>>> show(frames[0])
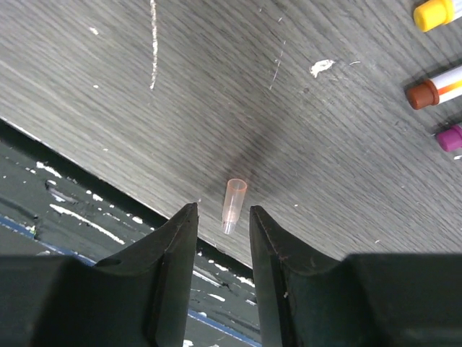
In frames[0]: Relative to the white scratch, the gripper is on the left.
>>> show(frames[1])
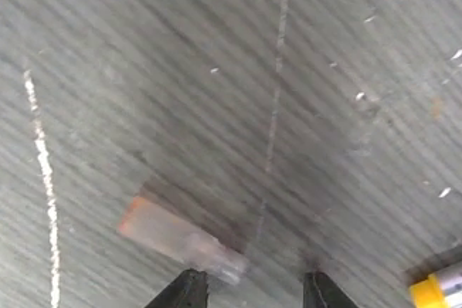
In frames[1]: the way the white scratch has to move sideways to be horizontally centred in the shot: right.
